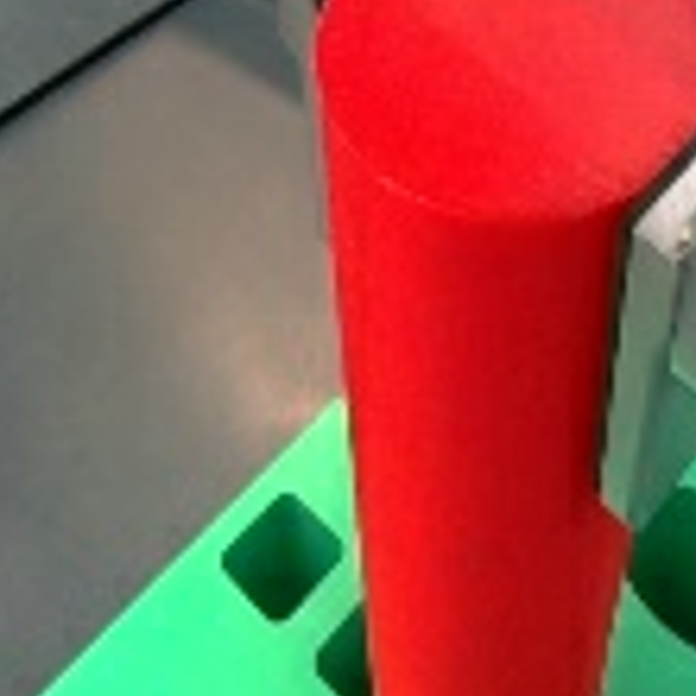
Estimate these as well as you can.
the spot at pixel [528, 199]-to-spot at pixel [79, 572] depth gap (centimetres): 23
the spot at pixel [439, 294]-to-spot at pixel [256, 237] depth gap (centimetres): 32
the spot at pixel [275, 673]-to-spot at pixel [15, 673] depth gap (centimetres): 7
